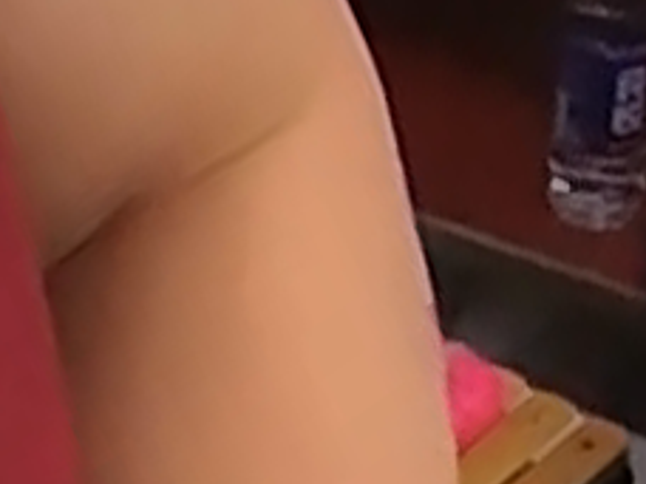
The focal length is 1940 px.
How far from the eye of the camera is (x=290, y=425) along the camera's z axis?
0.325 metres

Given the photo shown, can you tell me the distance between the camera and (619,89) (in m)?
1.170

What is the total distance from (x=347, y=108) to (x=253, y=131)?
2.3cm

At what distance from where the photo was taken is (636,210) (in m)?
1.242

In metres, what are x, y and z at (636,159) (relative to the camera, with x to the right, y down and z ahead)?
(0.197, -0.052, 1.212)

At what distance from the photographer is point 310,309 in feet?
1.099

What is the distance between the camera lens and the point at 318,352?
1.091 ft

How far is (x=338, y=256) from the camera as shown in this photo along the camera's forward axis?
0.343 m

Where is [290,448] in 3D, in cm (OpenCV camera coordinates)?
(-0.5, 3.4, 32.3)

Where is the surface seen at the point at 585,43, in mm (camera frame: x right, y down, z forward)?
(159, -121, 1175)

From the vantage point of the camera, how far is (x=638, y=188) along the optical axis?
122.9 centimetres

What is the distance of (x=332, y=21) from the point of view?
35.8 centimetres

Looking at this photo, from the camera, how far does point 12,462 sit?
0.787 feet
